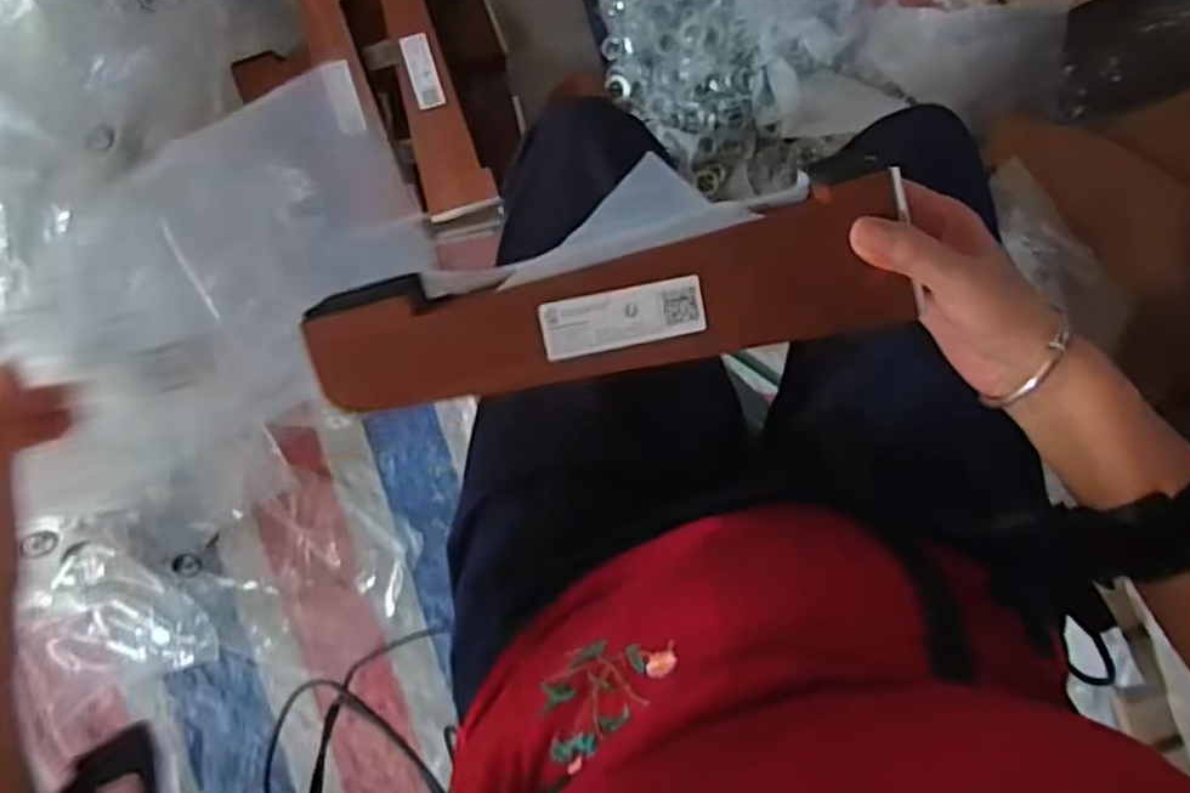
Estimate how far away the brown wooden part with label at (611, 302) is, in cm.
42.5
